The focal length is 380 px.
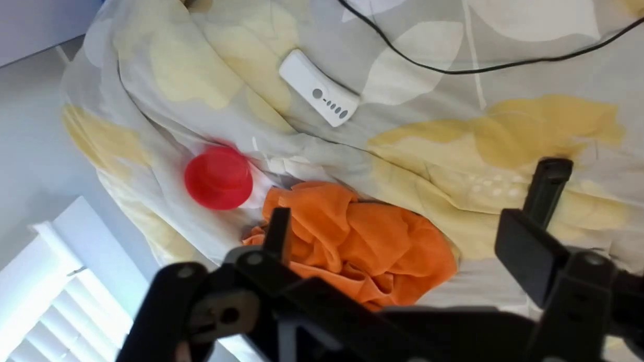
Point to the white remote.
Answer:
[319, 87]

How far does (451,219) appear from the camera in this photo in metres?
0.68

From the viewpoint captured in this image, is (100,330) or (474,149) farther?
(100,330)

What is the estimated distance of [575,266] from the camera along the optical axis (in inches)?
4.43

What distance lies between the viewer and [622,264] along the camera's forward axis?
0.71 meters

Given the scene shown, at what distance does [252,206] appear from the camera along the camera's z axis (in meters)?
0.73

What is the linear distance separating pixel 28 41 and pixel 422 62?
98.5 cm

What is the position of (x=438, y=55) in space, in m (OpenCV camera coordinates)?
(0.157, -0.170, 0.520)

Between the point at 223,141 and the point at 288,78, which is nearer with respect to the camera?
the point at 288,78

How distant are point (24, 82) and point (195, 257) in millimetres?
691

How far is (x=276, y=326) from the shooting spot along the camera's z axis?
0.323ft

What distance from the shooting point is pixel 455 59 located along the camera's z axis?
20.47 inches

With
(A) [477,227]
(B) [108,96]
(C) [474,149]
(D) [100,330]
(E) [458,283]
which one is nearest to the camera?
(C) [474,149]

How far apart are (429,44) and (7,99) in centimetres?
102.9

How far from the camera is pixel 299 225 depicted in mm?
675

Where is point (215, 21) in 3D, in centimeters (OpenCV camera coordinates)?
(-16.0, -24.1, 57.6)

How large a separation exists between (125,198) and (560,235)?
809 millimetres

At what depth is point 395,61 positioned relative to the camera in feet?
1.75
